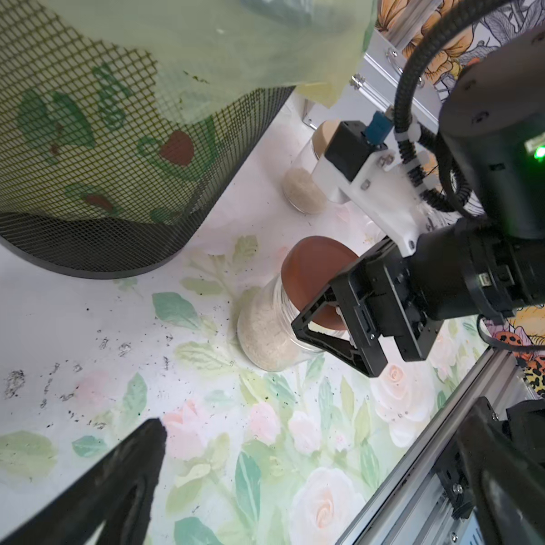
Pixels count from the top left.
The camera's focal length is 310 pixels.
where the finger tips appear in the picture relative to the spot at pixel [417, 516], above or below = above
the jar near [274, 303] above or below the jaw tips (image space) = above
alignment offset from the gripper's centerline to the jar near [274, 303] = 3.8 cm left / 6.3 cm down
